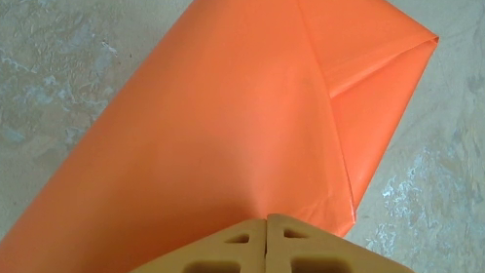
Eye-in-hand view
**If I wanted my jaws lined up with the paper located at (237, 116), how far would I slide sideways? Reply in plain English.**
Around 0.007 metres to the left.

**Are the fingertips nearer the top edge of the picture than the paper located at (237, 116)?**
No.

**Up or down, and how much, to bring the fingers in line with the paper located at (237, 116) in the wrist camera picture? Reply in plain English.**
0.025 metres up.

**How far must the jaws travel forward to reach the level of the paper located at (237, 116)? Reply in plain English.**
It's 0.013 metres.

